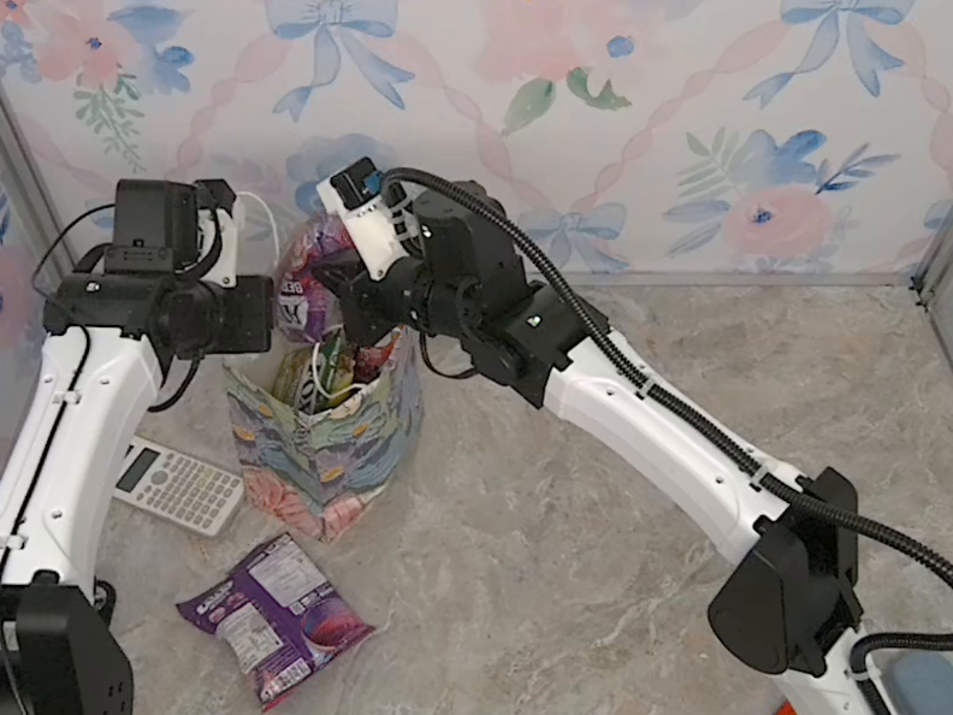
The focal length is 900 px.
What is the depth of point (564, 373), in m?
0.629
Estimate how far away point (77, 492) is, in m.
0.493
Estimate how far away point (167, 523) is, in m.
0.990
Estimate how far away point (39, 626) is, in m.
0.439
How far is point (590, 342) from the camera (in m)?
0.640
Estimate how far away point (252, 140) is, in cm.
110.6
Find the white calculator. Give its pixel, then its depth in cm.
(199, 495), 99.8 cm
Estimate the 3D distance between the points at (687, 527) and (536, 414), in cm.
22.2
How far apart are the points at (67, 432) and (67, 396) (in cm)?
2.5
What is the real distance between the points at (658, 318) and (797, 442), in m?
0.242
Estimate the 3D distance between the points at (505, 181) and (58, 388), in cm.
73.7
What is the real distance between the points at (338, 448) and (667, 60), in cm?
58.5
